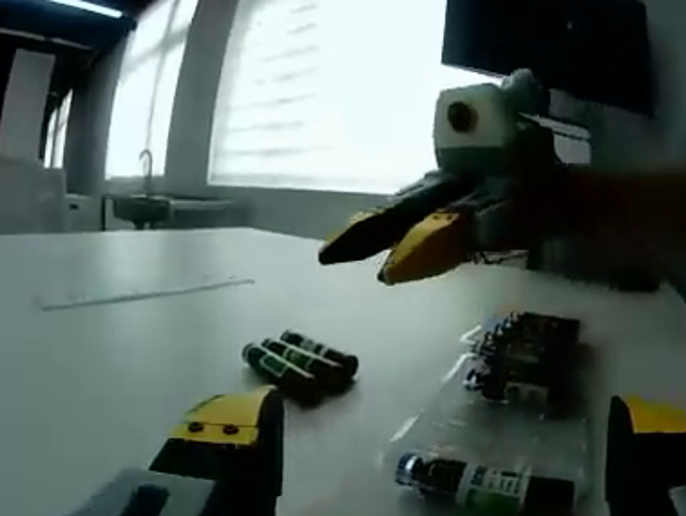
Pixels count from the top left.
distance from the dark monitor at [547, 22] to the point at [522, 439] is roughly 0.97 meters
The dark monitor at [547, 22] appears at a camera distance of 0.72 meters.
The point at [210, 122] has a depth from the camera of 2.14 meters.
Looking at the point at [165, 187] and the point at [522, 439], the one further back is the point at [165, 187].
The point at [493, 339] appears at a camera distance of 0.28 meters.
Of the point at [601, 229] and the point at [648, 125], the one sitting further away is the point at [648, 125].
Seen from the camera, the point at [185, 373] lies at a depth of 0.23 meters.
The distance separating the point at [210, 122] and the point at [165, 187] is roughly 0.65 meters.
